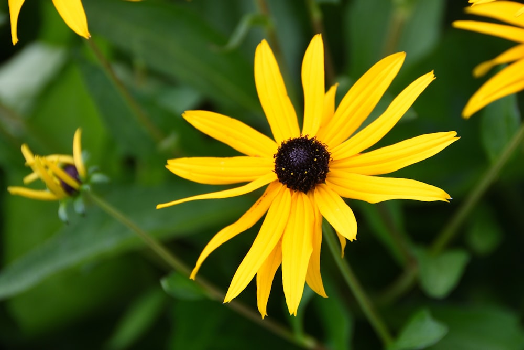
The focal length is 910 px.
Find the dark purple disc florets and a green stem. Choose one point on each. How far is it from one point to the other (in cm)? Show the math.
Dark purple disc florets: at (302, 163), depth ≈ 23.3 cm
Green stem: at (357, 289), depth ≈ 24.8 cm
Difference in the image plane ≈ 3.8 cm
Depth difference = 24.8 − 23.3 = 1.5 cm
Straight-line distance = √(difference in the image plane² + depth difference²) = √(3.8² + 1.5²) = 4.1 cm
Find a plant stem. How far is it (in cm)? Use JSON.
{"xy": [127, 94], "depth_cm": 28.9}
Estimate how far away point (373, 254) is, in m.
0.38
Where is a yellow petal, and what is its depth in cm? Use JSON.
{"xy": [396, 154], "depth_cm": 22.8}
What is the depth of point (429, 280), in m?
0.29
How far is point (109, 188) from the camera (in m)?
0.34
